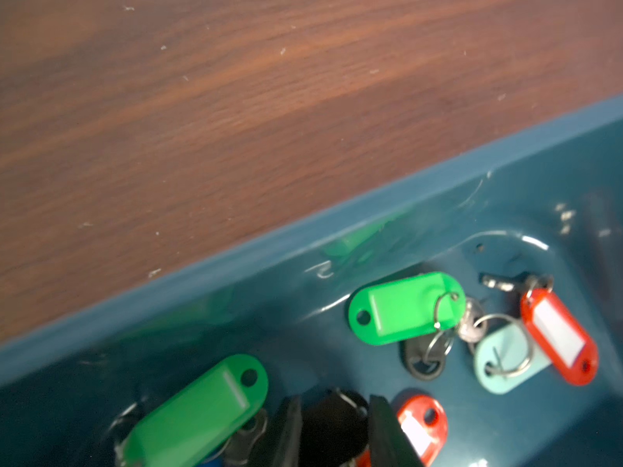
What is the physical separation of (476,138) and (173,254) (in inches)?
5.95

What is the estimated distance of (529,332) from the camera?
104mm

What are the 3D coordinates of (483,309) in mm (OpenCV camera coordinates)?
(75, 31, 108)

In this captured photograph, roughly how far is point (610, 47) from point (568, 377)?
0.187 metres

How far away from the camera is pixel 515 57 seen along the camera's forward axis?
0.146 m

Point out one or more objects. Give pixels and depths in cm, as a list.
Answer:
- black tag (333, 432): 9.1 cm

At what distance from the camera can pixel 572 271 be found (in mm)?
114

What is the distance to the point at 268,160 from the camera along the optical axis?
4.74 inches

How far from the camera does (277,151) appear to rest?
122 mm

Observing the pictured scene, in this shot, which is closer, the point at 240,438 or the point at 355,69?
the point at 240,438

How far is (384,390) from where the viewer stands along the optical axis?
0.100 metres

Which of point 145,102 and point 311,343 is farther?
point 145,102

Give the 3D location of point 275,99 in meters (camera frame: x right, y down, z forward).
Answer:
(-0.016, -0.058, 0.128)

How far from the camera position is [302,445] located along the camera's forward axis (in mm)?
89

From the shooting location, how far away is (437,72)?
0.457 feet

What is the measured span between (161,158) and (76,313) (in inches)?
2.49

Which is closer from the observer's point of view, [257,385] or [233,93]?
[257,385]

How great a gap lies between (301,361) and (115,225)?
0.290 feet
